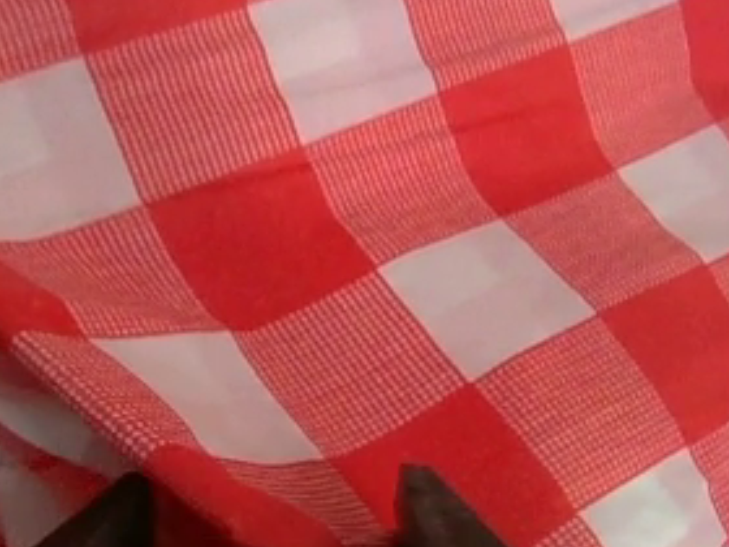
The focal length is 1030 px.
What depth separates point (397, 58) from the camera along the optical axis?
0.205m

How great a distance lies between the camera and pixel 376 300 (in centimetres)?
18.0

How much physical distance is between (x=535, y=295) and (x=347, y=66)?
0.184ft

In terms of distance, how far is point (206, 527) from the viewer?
0.460ft

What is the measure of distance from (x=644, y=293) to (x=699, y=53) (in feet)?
0.221

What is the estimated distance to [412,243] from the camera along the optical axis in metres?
0.191

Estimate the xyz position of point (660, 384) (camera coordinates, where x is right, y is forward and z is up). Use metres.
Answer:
(0.054, 0.189, -0.020)

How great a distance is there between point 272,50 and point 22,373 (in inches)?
3.03

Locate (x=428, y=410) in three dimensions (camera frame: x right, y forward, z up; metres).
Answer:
(0.010, 0.169, -0.023)

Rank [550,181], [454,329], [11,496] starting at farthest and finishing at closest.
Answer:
[550,181] > [454,329] > [11,496]

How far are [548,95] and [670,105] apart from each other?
0.032 m

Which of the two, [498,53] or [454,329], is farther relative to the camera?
[498,53]

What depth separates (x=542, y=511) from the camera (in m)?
0.165

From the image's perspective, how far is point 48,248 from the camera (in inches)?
6.54

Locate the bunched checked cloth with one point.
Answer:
(259, 118)

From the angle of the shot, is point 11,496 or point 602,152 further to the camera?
point 602,152

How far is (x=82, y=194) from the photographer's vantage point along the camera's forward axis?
17.2cm

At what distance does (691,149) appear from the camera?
0.230 m
